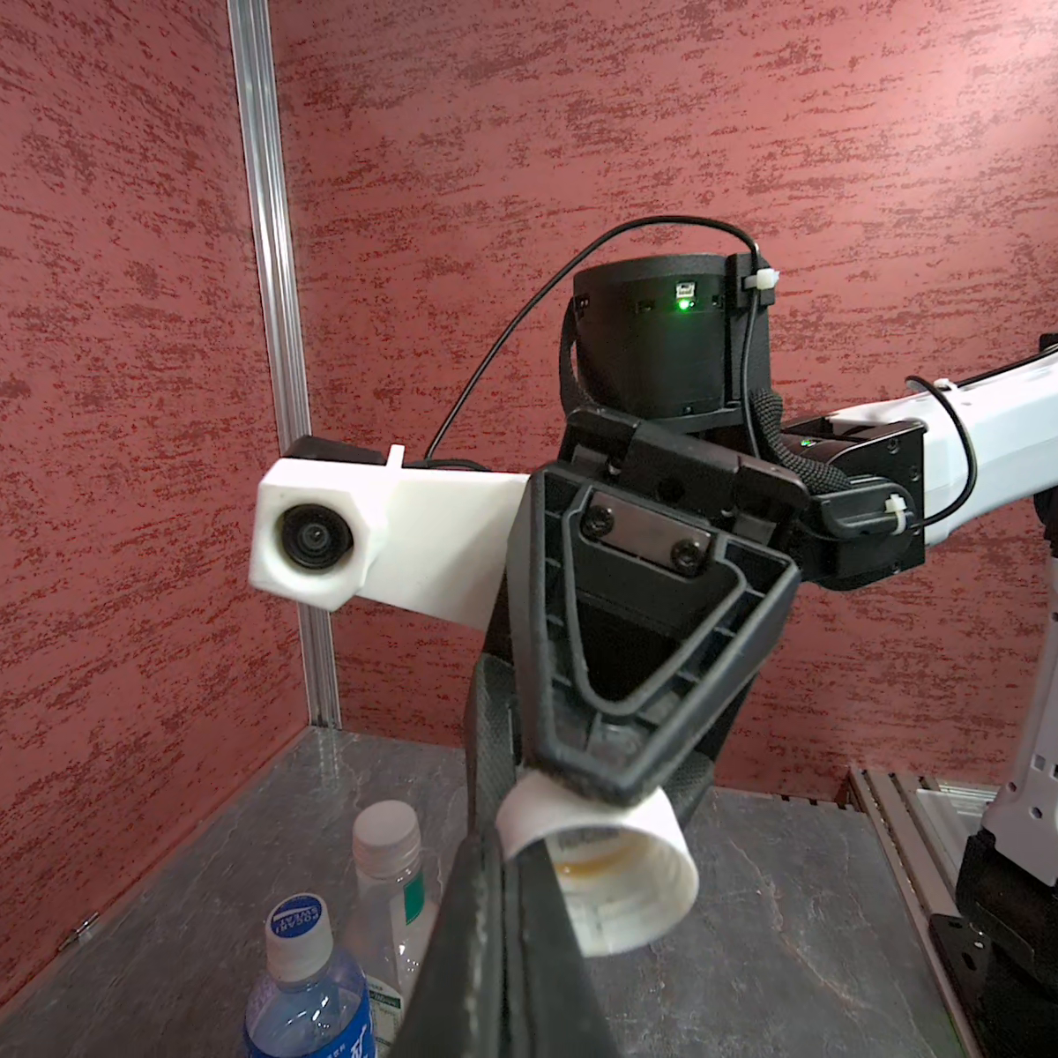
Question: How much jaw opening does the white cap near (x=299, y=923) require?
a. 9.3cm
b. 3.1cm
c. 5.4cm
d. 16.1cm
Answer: b

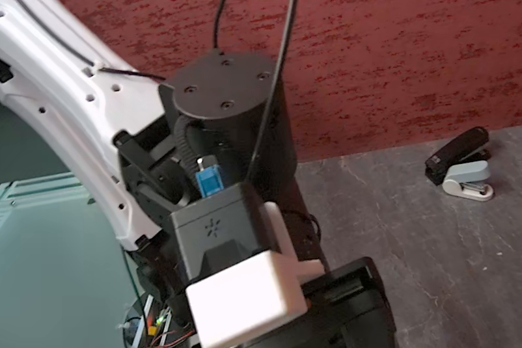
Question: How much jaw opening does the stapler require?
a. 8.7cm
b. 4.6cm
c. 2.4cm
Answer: a

